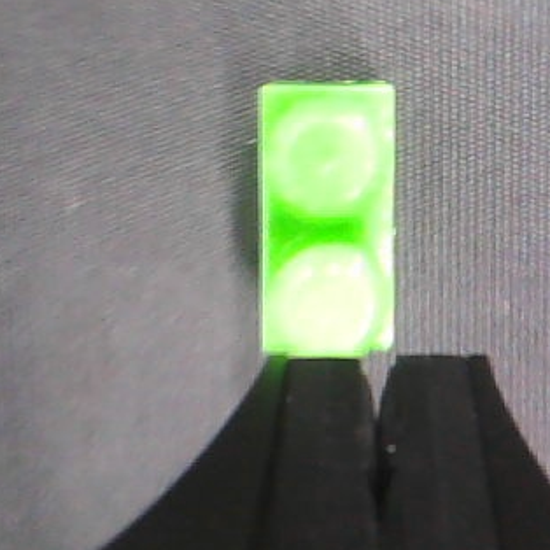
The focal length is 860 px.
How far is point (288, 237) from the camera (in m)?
0.192
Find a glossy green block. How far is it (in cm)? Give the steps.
Position in the image: (324, 144)
Opposite edges: (261, 219), (391, 219)
Size in the image = 391 - 261 = 130 px
True size ≈ 2.9 cm
Distance = focal length · true size / size in the image = 860 · 2.9 / 130 = 19.2 cm
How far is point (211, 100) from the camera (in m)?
0.229
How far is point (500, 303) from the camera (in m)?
0.236
